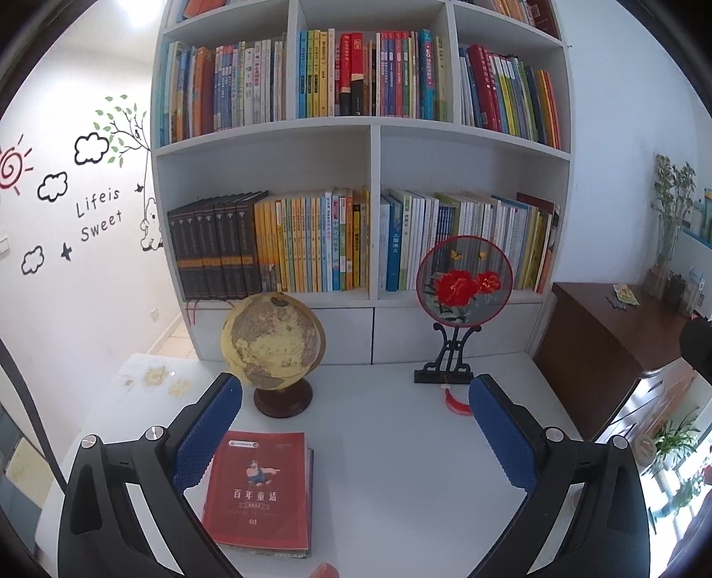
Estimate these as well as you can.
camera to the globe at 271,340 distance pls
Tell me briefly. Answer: Roughly 17.3 inches from the viewpoint.
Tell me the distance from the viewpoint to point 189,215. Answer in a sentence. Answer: I'd say 20.6 inches.
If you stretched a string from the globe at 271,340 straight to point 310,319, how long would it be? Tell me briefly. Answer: Around 3.6 inches.
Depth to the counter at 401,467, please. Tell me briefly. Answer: About 17.2 inches from the camera.
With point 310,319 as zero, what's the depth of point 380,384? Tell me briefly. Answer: Approximately 5.5 inches.
